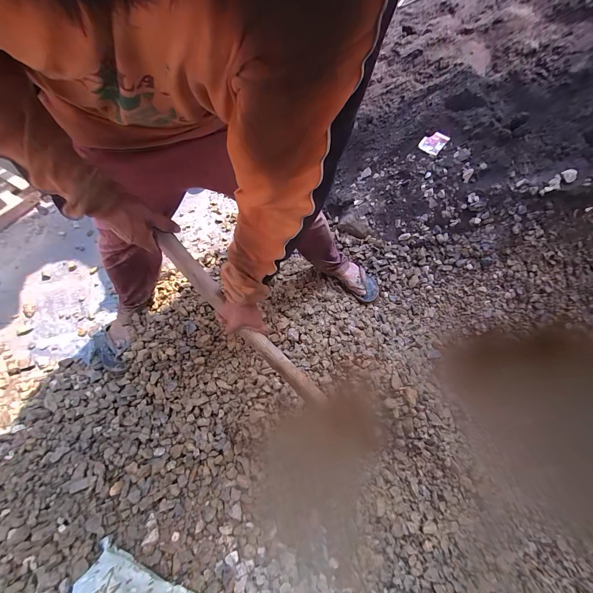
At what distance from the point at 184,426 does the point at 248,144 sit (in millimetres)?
798

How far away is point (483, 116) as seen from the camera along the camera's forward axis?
3.618 feet

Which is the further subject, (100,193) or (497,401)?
(497,401)

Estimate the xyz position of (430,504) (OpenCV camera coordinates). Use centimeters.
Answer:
(37.0, 57.6, 74.9)

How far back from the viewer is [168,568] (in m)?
0.559

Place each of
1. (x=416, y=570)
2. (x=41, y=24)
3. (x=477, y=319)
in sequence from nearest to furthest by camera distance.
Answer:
(x=41, y=24) < (x=416, y=570) < (x=477, y=319)

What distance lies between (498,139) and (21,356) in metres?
1.931

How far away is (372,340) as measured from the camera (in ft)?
2.914

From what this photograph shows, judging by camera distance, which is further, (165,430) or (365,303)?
(365,303)

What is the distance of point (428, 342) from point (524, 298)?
45.3 centimetres

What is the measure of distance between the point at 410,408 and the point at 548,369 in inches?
22.09

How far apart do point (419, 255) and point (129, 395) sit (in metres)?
1.173

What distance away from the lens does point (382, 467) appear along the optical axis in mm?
795

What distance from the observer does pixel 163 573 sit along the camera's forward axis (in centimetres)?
55.0

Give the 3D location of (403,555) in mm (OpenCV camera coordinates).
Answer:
(269, 649, 681)

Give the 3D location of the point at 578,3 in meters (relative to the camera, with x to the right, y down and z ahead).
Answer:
(1.112, -1.158, 1.070)

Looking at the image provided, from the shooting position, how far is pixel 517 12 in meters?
1.210

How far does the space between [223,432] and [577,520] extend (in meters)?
0.999

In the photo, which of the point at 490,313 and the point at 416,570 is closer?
the point at 416,570

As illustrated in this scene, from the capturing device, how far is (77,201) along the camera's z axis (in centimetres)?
37.8

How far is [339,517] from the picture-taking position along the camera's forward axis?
0.724 metres

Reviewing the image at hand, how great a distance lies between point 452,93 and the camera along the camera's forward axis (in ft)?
3.835

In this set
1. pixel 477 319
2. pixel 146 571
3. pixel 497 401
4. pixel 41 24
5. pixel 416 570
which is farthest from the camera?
pixel 477 319
